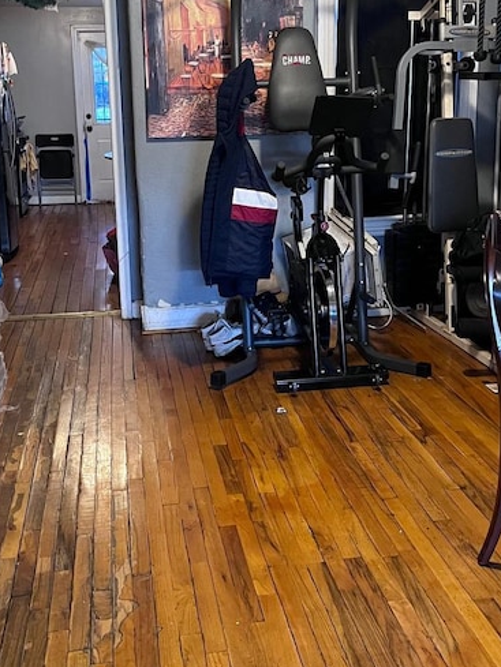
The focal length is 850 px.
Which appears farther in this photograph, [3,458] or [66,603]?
[3,458]

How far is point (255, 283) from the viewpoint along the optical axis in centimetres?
404

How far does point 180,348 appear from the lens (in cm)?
467

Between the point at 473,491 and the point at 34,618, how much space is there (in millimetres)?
1523

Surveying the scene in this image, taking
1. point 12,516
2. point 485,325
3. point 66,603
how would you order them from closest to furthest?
point 66,603, point 12,516, point 485,325

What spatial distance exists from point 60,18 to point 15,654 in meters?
8.85

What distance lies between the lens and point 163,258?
488cm

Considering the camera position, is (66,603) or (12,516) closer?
(66,603)

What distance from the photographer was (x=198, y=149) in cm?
472

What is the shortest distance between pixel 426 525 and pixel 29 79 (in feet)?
27.9

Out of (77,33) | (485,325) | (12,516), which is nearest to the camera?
(12,516)

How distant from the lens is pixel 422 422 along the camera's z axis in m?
3.58

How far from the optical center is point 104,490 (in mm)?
3093

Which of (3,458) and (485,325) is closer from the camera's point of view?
(3,458)

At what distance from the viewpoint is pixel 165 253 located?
4867 mm

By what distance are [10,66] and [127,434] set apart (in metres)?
6.62

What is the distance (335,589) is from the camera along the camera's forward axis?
2472 millimetres

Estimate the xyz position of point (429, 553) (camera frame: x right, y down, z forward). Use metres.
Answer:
(0.55, 0.67, 2.64)

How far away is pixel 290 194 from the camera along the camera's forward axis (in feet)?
16.0

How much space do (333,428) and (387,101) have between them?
7.84 feet

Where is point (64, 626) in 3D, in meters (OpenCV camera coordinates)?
(-0.50, 0.79, 2.33)

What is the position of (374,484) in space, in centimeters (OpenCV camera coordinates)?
(44, 54, 307)

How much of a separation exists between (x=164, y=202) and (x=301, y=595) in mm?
2832
